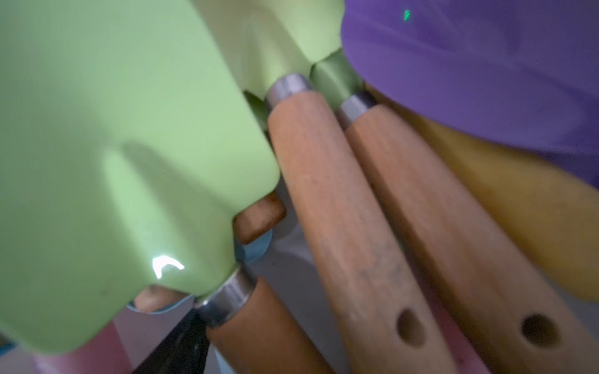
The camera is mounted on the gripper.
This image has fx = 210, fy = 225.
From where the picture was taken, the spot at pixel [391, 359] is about 5 centimetres away.
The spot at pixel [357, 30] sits 7 centimetres from the camera.
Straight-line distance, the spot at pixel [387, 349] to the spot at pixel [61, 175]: 8 centimetres.
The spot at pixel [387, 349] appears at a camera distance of 5 centimetres.
